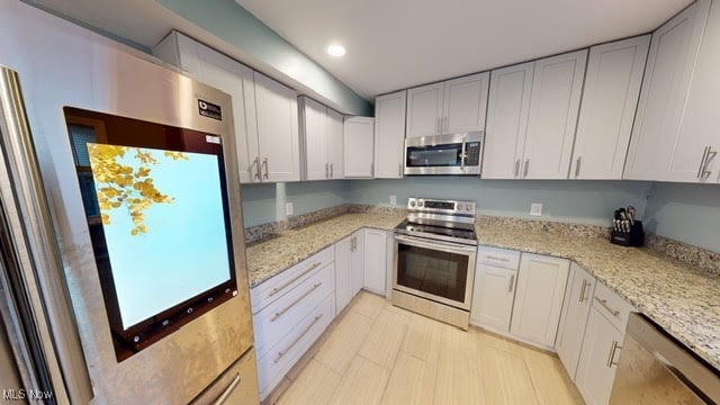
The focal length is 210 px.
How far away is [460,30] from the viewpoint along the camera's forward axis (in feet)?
4.65

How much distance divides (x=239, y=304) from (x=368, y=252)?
1.64m

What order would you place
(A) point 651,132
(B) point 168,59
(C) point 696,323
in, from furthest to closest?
(A) point 651,132
(B) point 168,59
(C) point 696,323

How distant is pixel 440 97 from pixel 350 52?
105cm

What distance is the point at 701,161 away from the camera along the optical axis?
3.62 feet

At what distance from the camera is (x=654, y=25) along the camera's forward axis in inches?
53.6

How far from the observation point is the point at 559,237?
194 cm

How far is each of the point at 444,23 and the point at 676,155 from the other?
1579mm

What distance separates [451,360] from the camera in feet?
5.54

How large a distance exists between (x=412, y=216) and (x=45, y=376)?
2566 millimetres

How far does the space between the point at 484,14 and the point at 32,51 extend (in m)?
1.86

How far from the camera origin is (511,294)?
5.90 feet

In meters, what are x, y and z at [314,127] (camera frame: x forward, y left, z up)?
(2.01, 0.44, 0.72)

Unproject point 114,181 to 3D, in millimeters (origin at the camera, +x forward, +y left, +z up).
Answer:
(571, 671, 57)

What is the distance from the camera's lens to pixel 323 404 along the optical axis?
1.38 meters

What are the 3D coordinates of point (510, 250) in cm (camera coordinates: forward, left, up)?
(175, -126, -40)

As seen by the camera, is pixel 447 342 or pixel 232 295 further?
pixel 447 342

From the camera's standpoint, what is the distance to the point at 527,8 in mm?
1224

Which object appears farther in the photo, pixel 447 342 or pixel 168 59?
pixel 447 342

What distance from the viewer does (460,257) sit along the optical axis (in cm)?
192

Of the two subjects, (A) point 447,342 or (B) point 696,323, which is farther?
(A) point 447,342

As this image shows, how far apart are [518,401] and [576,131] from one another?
6.74ft

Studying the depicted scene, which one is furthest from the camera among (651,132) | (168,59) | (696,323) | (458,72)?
(458,72)
